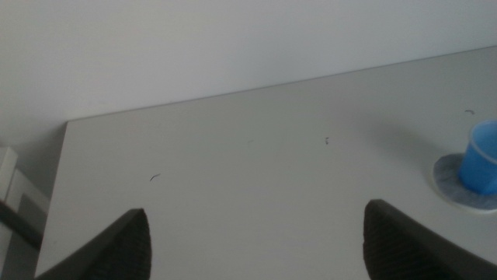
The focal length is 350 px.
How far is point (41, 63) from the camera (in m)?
0.51
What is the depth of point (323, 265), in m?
0.41
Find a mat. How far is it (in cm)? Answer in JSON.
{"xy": [449, 176], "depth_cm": 46.5}
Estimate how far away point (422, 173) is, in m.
0.49
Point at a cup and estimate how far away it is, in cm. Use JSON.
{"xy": [484, 165], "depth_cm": 40.6}
